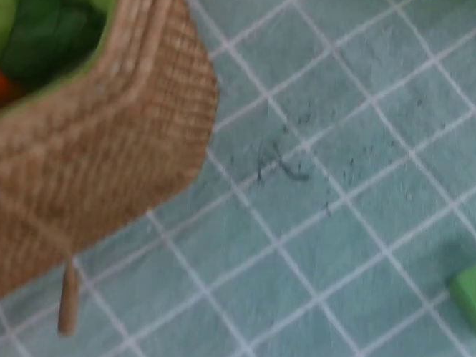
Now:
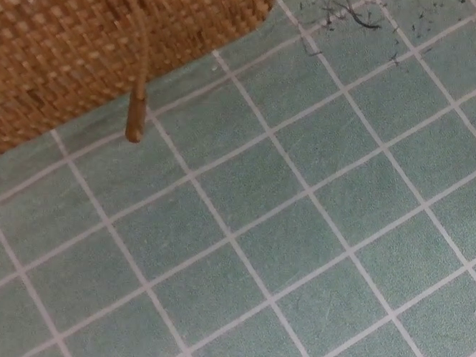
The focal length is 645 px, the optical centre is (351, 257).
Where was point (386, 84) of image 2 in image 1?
[320, 230]
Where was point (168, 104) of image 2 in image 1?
[104, 271]
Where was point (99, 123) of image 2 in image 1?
[40, 290]
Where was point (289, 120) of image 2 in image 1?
[226, 274]
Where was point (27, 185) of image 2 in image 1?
out of view
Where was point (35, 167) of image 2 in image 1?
out of view
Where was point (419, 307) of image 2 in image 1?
out of view
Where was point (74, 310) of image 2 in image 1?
out of view
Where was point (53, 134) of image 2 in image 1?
out of view
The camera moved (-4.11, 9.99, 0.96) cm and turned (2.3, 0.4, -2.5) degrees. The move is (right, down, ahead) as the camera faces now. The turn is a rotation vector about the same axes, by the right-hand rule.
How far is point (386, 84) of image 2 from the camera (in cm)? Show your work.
In image 1: (320, 230)
Lens distortion: small
Corrected for the turn = (320, 230) rotated by (-2.3, -0.4, 2.5) degrees = (316, 254)
Disparity in y = 254 - 84 = 170 px
Pixels from centre = 254 - 257 = -3 px
Depth = (focal length × move down - pixels from centre × move ahead) / disparity = (645 × 9.99 - (-3) × 0.96) / 170 = (6443.55 - (-2.88)) / 170 = 6446.43 / 170 = 37.9 cm
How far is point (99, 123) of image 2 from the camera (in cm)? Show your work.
In image 1: (40, 290)
Lens distortion: small
Corrected for the turn = (40, 290) rotated by (-2.3, -0.4, 2.5) degrees = (32, 302)
Disparity in y = 302 - 123 = 179 px
Pixels from centre = 302 - 257 = 45 px
Depth = (focal length × move down - pixels from centre × move ahead) / disparity = (645 × 9.99 - 45 × 0.96) / 179 = (6443.55 - 43.2) / 179 = 6400.35 / 179 = 35.8 cm
